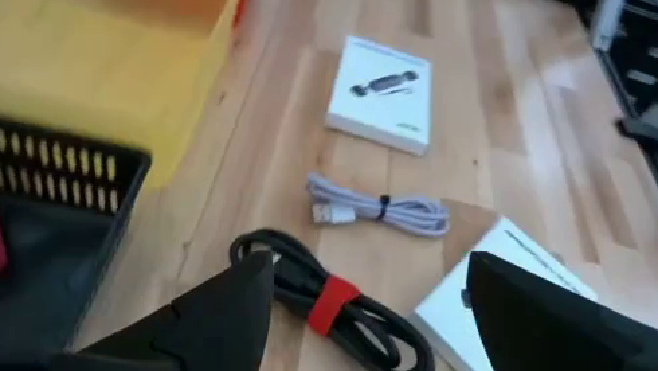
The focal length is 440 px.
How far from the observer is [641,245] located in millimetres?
358

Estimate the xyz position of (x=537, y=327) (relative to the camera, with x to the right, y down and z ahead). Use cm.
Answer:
(3.7, 2.5, 7.5)

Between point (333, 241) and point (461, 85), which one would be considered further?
point (461, 85)

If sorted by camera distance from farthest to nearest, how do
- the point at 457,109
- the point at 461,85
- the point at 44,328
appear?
the point at 461,85 > the point at 457,109 > the point at 44,328

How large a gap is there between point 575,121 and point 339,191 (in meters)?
0.310

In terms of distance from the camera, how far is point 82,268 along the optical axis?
23.3cm

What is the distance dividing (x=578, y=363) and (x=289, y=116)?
305mm

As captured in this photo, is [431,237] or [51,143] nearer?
[51,143]

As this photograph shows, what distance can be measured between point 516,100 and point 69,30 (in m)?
0.414

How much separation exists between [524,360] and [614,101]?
20.86 inches

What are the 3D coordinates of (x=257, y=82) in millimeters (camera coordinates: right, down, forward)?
(-60, -86, 366)

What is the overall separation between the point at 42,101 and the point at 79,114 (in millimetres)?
18

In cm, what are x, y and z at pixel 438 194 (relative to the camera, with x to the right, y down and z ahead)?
(8.5, 0.7, 33.7)

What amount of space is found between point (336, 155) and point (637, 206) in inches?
11.16

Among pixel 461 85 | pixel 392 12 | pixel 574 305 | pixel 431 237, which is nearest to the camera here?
pixel 574 305

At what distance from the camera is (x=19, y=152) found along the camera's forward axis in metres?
0.228

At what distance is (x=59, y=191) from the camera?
0.243 m

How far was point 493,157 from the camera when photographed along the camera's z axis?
38.0 cm

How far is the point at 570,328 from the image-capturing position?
2.62 inches

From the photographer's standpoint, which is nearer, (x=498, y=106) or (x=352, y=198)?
(x=352, y=198)

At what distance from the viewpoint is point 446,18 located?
1.710 feet

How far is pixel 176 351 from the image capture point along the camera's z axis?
0.060m

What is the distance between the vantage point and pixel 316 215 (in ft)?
0.952
